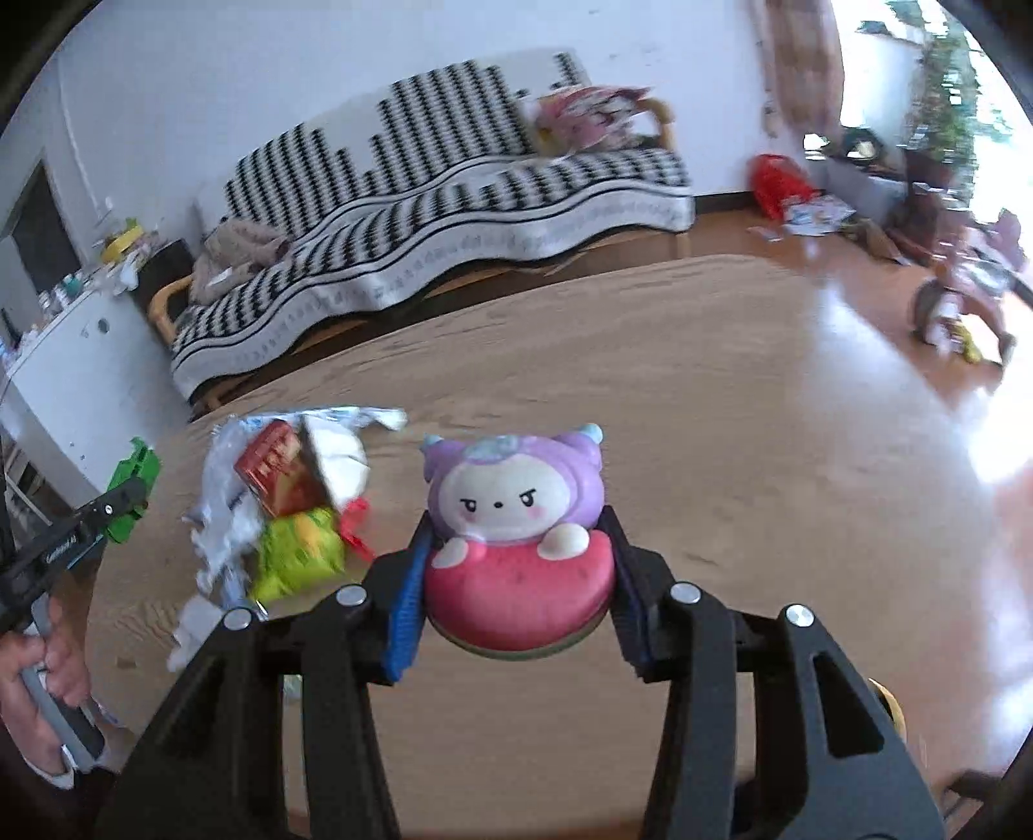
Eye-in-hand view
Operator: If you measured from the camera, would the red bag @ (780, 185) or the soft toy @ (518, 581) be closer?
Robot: the soft toy
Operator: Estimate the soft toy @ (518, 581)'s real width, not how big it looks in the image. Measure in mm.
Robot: 42 mm
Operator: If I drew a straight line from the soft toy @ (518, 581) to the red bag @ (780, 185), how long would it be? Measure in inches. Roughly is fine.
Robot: 89 in
